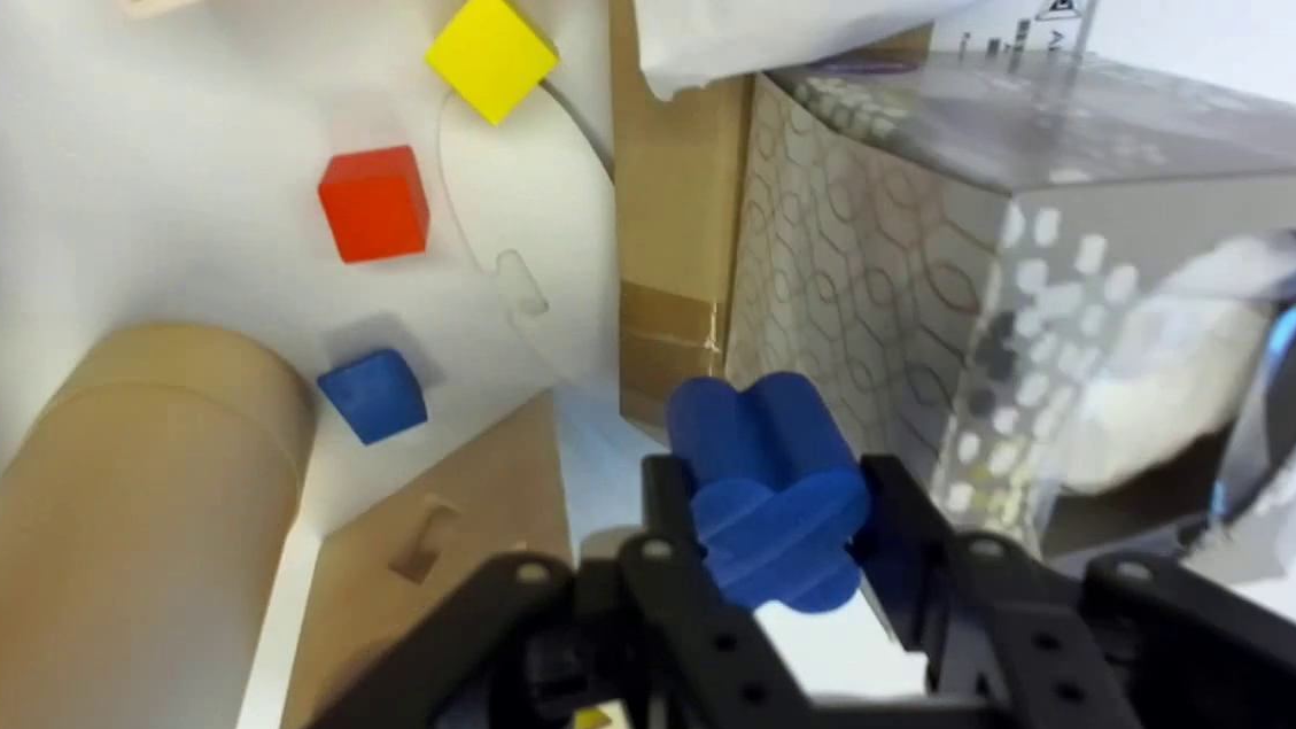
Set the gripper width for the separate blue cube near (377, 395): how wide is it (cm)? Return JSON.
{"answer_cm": 3.3}

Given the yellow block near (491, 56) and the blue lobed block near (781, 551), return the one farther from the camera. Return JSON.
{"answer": "yellow block"}

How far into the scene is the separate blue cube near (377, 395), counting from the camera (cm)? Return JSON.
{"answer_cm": 33.0}

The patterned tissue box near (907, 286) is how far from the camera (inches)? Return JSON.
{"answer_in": 7.0}

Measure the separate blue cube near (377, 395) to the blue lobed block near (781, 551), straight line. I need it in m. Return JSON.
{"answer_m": 0.217}

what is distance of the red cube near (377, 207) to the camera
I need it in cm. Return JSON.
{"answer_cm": 27.7}

